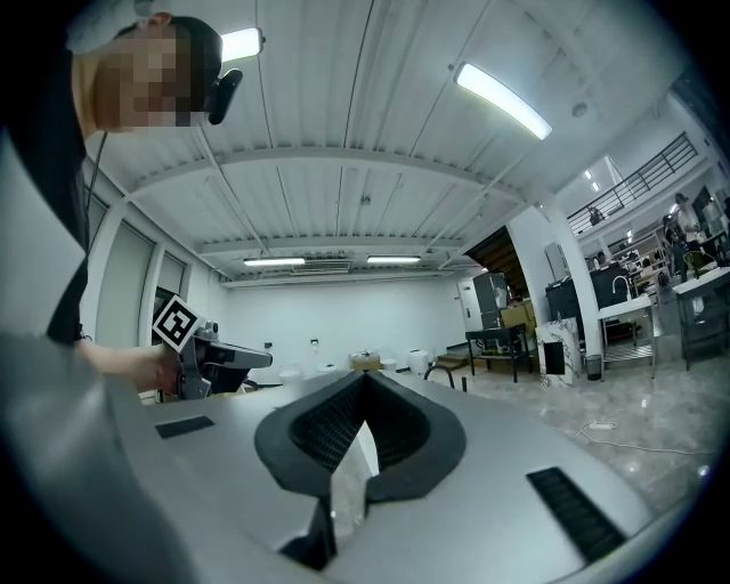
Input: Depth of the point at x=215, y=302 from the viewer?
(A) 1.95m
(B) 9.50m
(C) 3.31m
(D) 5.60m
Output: C
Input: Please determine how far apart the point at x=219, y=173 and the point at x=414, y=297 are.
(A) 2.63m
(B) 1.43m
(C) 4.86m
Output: C
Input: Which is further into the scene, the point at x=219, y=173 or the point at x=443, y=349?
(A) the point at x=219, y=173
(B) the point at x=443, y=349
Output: B
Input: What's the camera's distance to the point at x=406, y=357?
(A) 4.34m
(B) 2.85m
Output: A
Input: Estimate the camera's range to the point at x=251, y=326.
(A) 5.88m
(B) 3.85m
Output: B
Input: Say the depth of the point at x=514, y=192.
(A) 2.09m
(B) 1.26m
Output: A
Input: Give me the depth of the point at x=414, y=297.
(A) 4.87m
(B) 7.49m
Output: A
